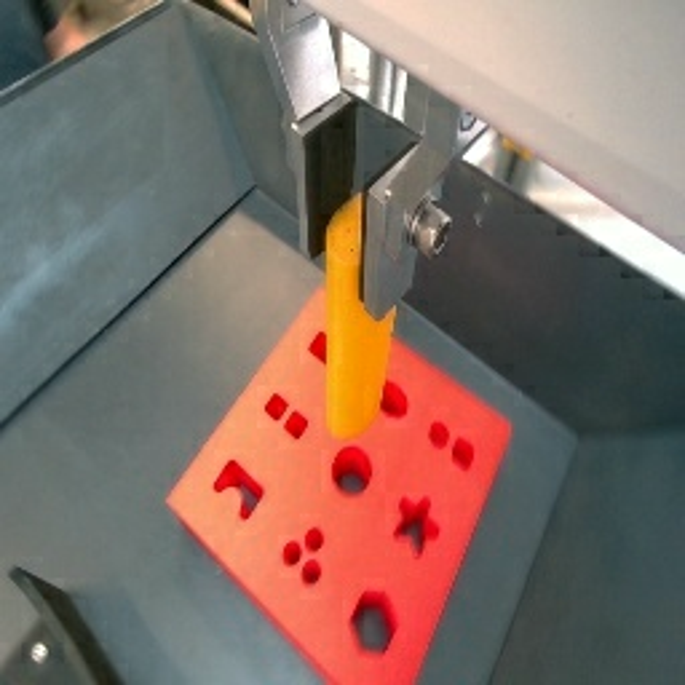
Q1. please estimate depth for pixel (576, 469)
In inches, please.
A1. 16.7 in

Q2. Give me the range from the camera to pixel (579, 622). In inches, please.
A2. 13.1 in

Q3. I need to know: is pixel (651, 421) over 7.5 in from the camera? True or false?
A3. True

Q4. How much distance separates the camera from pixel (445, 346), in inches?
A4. 19.5 in

